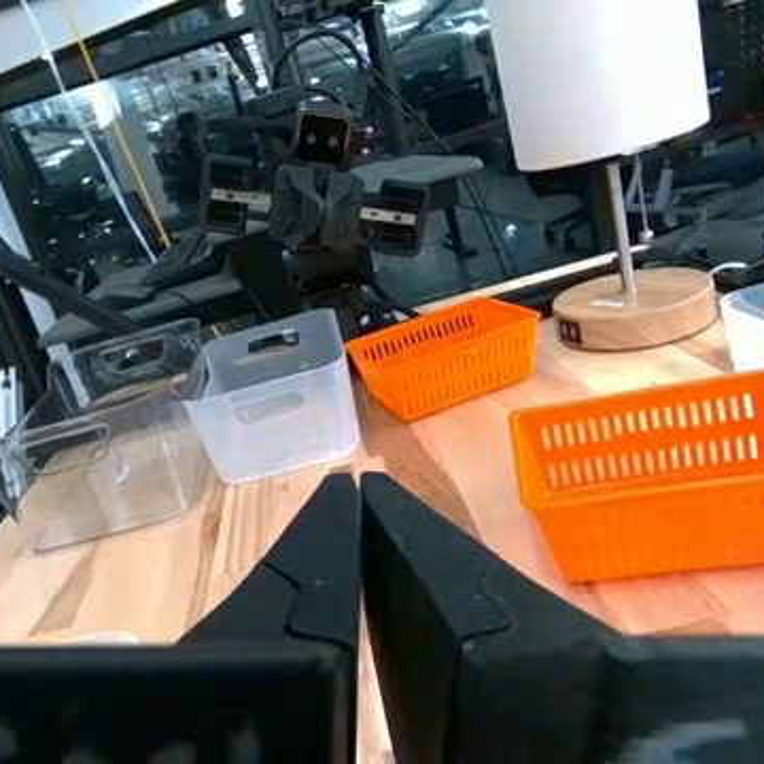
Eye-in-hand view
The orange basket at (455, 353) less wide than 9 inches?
yes
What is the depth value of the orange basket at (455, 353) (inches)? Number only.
23.5
